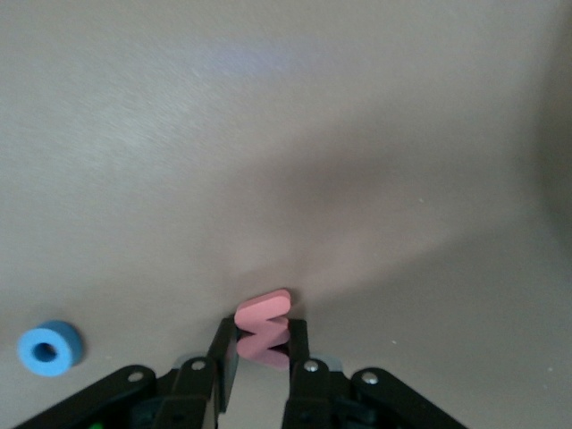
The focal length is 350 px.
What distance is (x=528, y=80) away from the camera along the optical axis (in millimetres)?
135

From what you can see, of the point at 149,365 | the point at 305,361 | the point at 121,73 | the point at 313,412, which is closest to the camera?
the point at 313,412

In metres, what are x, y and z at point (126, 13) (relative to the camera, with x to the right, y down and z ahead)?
(-0.064, -0.080, 0.136)

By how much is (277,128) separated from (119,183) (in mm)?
73

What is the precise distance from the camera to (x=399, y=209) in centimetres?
14.8

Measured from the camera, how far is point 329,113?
0.141 meters

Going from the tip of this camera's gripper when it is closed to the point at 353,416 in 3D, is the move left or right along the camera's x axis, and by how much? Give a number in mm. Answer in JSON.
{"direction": "right", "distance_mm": 31}

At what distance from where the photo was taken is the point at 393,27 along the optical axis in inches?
5.25

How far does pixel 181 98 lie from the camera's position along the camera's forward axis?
14.2 centimetres

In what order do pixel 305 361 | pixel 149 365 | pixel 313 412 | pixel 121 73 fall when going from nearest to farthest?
pixel 313 412, pixel 305 361, pixel 121 73, pixel 149 365

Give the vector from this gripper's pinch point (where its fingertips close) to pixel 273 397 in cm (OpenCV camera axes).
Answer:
(0.4, 2.9, 0.5)

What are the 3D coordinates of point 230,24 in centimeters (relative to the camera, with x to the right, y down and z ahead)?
(-2.3, -7.6, 13.5)

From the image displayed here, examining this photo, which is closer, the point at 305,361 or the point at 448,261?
the point at 305,361

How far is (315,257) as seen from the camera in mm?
153

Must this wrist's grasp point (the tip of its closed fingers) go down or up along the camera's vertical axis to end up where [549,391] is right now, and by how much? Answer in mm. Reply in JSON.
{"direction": "down", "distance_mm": 24}

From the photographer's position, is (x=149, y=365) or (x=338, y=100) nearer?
(x=338, y=100)

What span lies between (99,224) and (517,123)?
182 millimetres

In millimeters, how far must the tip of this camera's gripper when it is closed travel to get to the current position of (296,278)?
36

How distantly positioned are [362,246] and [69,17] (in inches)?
6.01

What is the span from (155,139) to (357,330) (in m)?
0.123

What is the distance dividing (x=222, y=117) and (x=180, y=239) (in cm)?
5.6

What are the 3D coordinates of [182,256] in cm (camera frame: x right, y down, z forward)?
(-4.7, 1.8, 15.6)

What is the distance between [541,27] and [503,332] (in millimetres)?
128

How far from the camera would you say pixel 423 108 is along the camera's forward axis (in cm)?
13.9

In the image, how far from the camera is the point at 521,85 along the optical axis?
5.34 inches

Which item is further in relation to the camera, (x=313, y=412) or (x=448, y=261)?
(x=448, y=261)

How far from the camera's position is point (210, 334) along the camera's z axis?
163mm
